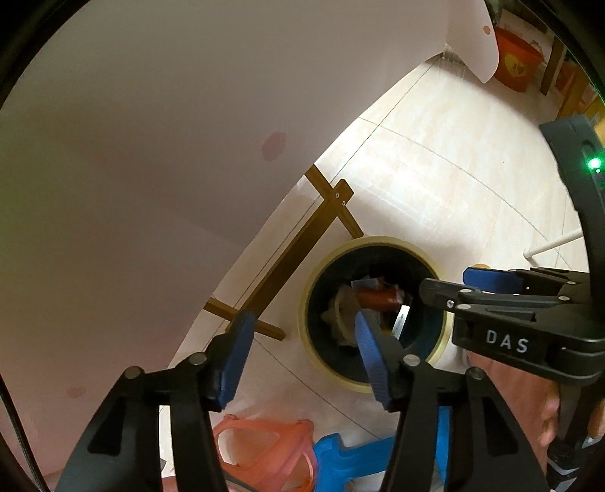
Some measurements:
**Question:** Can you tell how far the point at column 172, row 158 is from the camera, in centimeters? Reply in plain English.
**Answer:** The point at column 172, row 158 is at a depth of 5.1 cm.

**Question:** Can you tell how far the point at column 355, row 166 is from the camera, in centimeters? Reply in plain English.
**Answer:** The point at column 355, row 166 is at a depth of 64.8 cm.

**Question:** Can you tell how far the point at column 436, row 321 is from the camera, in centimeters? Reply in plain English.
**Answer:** The point at column 436, row 321 is at a depth of 32.2 cm.

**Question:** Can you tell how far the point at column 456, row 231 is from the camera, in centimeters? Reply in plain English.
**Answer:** The point at column 456, row 231 is at a depth of 52.3 cm.

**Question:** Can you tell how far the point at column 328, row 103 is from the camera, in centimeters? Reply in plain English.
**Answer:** The point at column 328, row 103 is at a depth of 8.5 cm.

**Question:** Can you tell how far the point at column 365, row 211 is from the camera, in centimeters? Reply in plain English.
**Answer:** The point at column 365, row 211 is at a depth of 60.7 cm.

